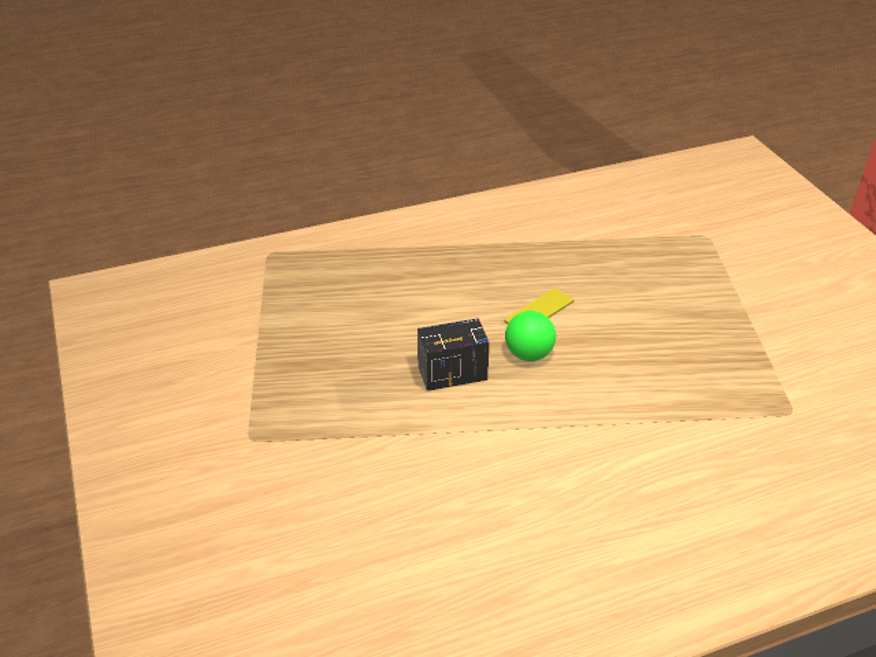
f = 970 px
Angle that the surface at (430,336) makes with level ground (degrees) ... 1°
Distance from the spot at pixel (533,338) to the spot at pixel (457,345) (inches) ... 3.5in
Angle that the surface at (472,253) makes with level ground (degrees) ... 0°
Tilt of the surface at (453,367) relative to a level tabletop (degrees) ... 90°
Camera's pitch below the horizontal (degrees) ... 41°
